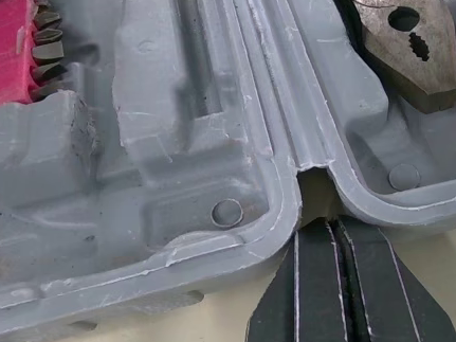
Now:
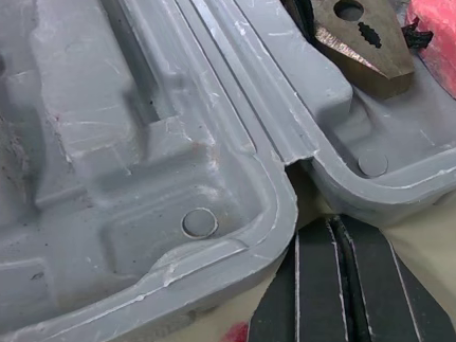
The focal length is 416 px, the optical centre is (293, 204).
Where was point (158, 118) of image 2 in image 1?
[206, 113]
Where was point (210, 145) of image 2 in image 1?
[244, 143]
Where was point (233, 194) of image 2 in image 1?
[261, 190]
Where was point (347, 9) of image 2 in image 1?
[404, 17]
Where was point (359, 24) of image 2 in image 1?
[410, 35]
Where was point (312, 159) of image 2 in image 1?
[327, 168]
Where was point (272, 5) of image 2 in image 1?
[327, 12]
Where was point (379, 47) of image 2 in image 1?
[426, 60]
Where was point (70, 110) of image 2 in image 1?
[130, 102]
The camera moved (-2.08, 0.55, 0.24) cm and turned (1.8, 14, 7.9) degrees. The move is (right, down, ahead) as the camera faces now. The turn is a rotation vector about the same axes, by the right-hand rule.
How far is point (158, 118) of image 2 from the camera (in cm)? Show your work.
Same point in image 1: (206, 113)
Lens distortion: small
Without the rotation = (206, 113) rotated by (-1.8, -14, -7.9) degrees = (81, 140)
Shift in x = 81 - 158 = -77 px
Pixels from centre = 81 - 293 = -212 px
Depth = (focal length × move right - pixels from centre × move ahead) / shift = (416 × (-2.08) - (-212) × 0.24) / (-77) = (-865.28 - (-50.88)) / (-77) = -814.4 / (-77) = 10.6 cm
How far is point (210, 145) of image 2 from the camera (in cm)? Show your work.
Same point in image 1: (244, 143)
Lens distortion: small
Without the rotation = (244, 143) rotated by (-1.8, -14, -7.9) degrees = (129, 168)
Shift in x = 129 - 210 = -81 px
Pixels from centre = 129 - 293 = -164 px
Depth = (focal length × move right - pixels from centre × move ahead) / shift = (416 × (-2.08) - (-164) × 0.24) / (-81) = (-865.28 - (-39.36)) / (-81) = -825.92 / (-81) = 10.2 cm
